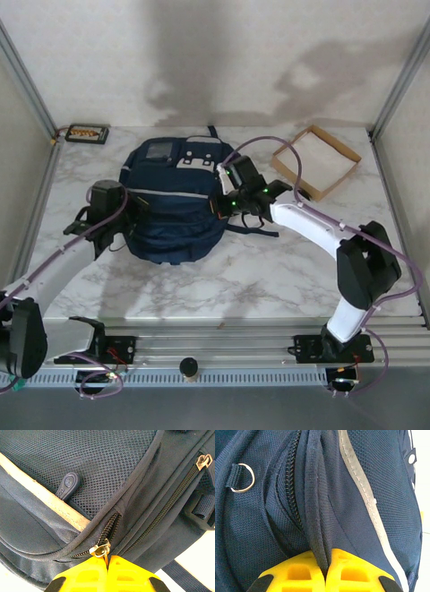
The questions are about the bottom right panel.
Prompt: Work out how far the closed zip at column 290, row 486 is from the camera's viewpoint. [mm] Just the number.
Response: 75

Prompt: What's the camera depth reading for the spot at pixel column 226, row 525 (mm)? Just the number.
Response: 85

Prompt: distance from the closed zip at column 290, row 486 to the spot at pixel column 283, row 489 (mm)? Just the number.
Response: 5

